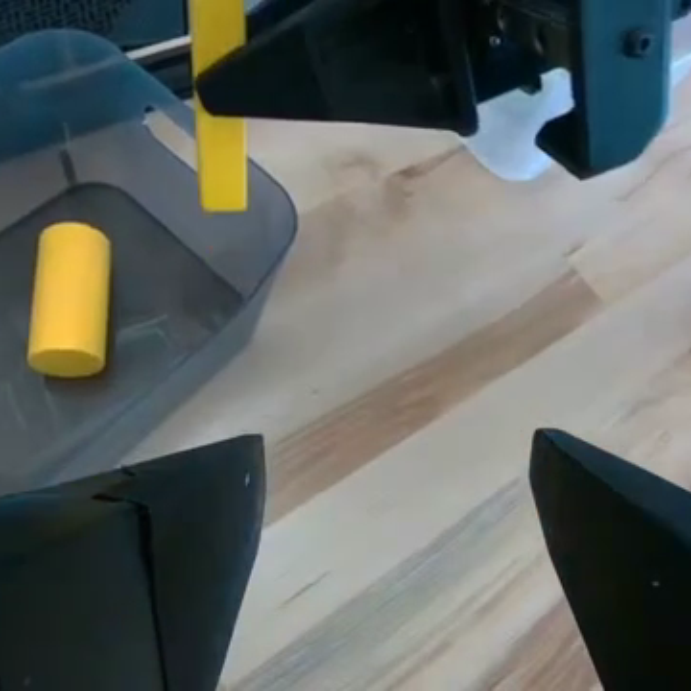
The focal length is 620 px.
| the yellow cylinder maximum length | 6.7cm |
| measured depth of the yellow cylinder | 25.4cm |
